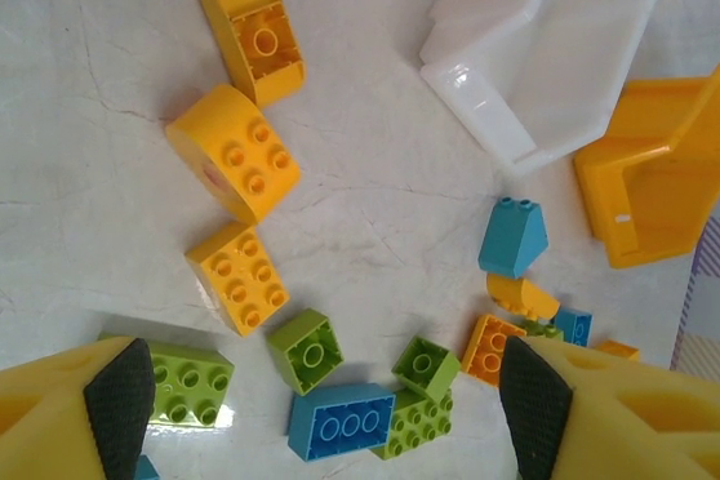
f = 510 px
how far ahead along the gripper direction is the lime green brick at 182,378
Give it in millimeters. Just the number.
100
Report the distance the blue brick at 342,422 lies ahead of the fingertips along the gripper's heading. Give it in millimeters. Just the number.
132
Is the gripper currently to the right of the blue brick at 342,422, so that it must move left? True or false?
false
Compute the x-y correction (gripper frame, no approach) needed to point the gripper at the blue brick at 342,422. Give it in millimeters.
right 11, then down 188
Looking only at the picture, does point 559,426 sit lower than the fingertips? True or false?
true
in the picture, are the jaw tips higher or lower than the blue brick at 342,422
higher
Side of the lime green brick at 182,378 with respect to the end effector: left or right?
left
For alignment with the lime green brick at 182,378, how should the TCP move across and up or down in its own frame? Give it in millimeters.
left 65, then down 116
